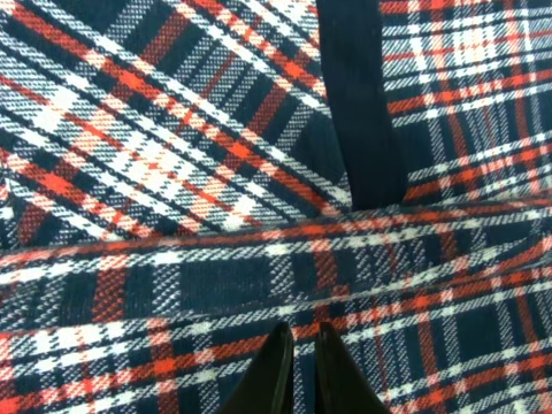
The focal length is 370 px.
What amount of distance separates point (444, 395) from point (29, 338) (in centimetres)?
14.2

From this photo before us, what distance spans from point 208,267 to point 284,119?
60 millimetres

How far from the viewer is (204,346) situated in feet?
0.39

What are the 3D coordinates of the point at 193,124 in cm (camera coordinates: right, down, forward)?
(-2.7, -2.7, 12.5)

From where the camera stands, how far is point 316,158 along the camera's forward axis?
0.442 ft

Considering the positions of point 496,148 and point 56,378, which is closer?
point 56,378

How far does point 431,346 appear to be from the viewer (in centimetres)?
14.0

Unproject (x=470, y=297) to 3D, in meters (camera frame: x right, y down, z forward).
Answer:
(0.080, 0.037, 0.146)

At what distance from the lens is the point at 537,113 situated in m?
0.17

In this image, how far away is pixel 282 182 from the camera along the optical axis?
0.432 ft

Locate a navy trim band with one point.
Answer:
(359, 104)

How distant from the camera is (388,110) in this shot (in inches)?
5.68

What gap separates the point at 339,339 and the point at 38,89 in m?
0.11

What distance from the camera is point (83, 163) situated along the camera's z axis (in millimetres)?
117

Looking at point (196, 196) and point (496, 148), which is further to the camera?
point (496, 148)

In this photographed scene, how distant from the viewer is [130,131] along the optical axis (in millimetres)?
120

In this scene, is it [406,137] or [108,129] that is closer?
[108,129]
